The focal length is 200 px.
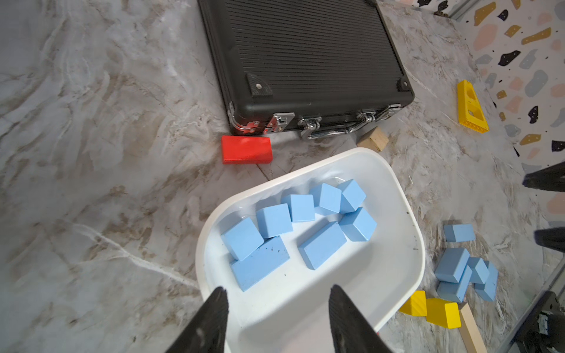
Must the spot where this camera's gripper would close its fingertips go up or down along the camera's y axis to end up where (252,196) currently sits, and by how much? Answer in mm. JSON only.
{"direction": "up", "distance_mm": 38}

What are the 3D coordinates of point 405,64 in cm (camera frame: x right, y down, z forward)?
(28.5, -24.9, 44.8)

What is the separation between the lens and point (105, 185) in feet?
0.623

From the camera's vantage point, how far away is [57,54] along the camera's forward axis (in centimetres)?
20.0

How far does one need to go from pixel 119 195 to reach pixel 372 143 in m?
0.329

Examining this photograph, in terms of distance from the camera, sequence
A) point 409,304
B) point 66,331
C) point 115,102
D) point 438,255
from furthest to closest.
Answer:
point 438,255 → point 409,304 → point 115,102 → point 66,331

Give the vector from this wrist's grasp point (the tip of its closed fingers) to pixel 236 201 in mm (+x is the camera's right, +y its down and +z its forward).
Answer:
(-37, -35, 76)

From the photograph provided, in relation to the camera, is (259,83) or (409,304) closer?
(259,83)

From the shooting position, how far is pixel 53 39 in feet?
0.662

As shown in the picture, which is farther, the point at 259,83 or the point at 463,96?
the point at 463,96

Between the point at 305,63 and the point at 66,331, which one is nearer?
the point at 66,331

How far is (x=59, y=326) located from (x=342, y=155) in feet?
0.956

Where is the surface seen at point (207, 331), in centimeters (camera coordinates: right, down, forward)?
(-2.5, 4.9, 7.0)

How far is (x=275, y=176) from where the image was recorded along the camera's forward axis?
0.260 m

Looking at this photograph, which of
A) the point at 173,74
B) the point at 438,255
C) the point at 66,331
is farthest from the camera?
the point at 438,255

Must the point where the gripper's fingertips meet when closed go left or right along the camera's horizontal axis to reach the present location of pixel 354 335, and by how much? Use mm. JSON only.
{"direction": "right", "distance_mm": 24}

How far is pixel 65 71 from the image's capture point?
19.9 cm

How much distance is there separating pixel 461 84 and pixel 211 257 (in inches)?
27.48

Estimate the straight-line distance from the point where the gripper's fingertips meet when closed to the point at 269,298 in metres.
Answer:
0.144

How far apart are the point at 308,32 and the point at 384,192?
22.2cm

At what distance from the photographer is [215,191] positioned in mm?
227

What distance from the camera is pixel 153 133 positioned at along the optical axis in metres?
0.216

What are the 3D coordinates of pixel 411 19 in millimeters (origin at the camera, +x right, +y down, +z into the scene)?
(340, -391, 508)

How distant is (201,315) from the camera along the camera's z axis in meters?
0.075

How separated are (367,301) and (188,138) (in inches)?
10.70

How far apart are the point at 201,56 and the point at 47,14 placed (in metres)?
0.148

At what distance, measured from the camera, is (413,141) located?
0.392 metres
